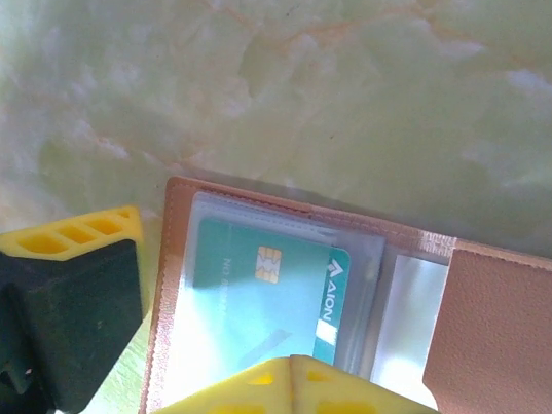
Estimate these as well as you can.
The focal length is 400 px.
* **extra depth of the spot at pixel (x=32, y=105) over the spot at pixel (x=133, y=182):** 28 mm
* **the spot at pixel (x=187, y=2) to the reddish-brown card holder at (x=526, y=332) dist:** 157 mm
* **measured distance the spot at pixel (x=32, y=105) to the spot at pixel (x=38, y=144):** 19 mm
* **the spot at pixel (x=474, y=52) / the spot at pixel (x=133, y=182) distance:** 132 mm
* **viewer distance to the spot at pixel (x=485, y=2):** 108 mm
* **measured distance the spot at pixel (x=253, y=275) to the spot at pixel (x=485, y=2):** 104 mm
